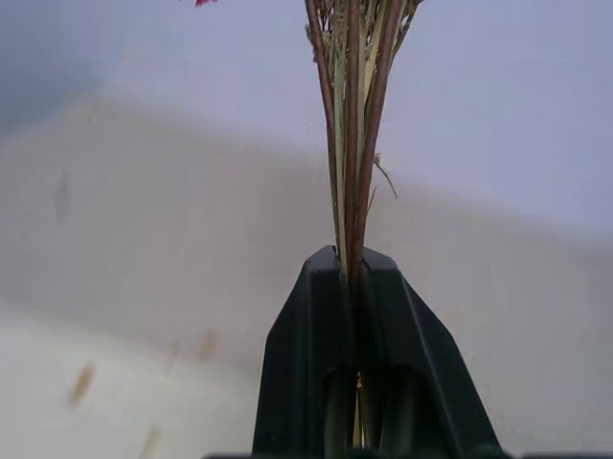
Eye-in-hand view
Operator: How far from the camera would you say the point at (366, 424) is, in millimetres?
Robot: 73 millimetres
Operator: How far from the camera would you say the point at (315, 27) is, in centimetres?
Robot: 9.0 centimetres
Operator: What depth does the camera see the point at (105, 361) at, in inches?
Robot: 9.7 inches
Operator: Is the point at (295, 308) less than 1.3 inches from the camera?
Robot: no
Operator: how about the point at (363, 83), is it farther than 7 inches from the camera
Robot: no
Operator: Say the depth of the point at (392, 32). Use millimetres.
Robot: 81 millimetres
